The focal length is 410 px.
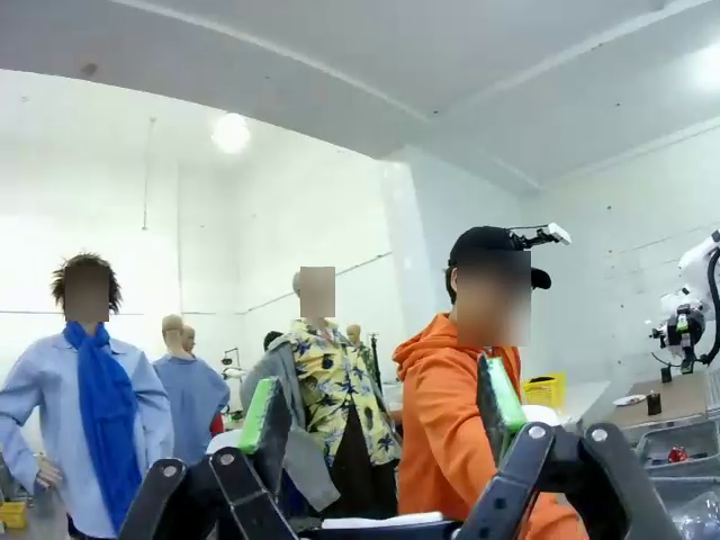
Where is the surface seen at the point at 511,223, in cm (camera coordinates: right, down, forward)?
(130.7, -46.4, 339.0)

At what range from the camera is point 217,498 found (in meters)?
0.10

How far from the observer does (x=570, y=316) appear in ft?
10.39

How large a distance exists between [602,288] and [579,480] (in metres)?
3.46

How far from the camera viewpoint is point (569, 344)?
10.402 ft

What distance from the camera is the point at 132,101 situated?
3.85 m

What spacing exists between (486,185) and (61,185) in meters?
4.06

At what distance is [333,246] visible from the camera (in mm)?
3624

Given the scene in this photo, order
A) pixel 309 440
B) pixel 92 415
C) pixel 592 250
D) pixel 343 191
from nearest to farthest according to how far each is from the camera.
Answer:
pixel 92 415 → pixel 309 440 → pixel 592 250 → pixel 343 191

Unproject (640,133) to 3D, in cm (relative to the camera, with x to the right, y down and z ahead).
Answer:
(212.2, -108.9, 246.2)

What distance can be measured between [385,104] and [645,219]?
226.3 centimetres

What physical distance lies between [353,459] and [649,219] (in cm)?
289.5

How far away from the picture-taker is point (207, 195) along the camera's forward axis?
453.7 cm

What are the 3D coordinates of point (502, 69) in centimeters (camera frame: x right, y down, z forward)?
(72.7, -107.1, 184.0)

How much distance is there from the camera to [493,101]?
83.96 inches

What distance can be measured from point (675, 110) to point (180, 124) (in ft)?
16.18

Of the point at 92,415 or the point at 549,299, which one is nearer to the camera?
the point at 92,415

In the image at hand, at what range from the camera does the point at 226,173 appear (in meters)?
4.75

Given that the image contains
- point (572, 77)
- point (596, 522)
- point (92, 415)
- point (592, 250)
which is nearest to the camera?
point (596, 522)

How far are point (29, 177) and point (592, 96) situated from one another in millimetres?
4798

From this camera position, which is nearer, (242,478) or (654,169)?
(242,478)

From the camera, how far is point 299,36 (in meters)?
1.55

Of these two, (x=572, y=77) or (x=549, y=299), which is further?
(x=549, y=299)
